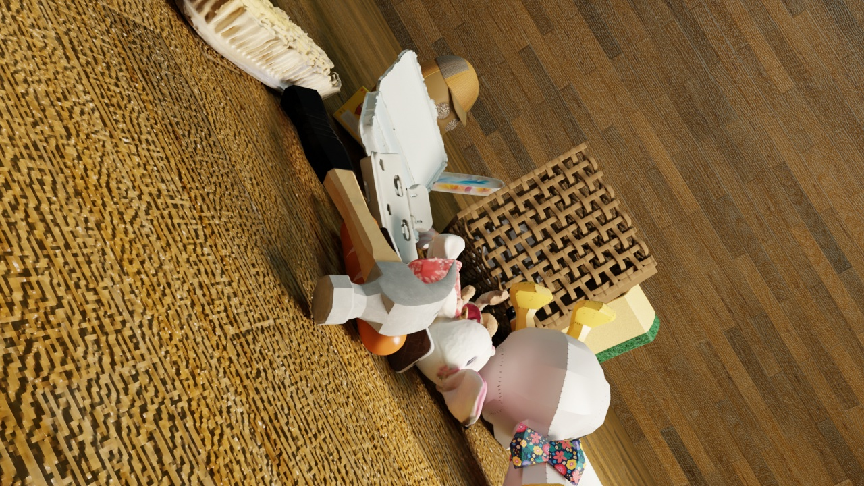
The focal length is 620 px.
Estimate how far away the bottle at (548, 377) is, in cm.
79.1
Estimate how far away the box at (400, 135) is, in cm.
82.8
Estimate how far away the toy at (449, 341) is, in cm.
61.4
